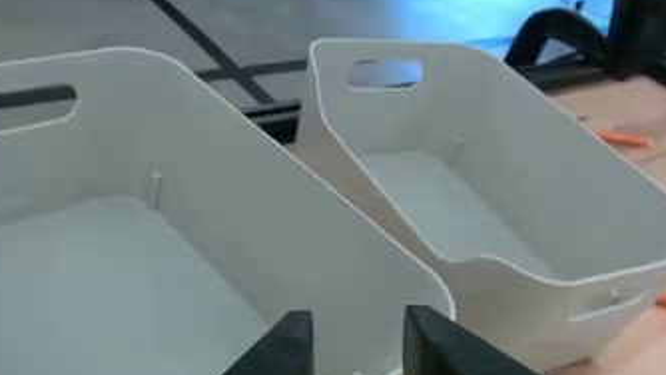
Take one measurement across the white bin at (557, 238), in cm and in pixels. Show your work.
Real size ≈ 20.9 cm
Edges: (311, 53), (635, 315)
Apparent size = √((635 − 311)² + (315 − 53)²) = 417 px
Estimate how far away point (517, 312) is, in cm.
25.2
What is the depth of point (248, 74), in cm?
221.2
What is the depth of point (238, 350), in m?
0.280
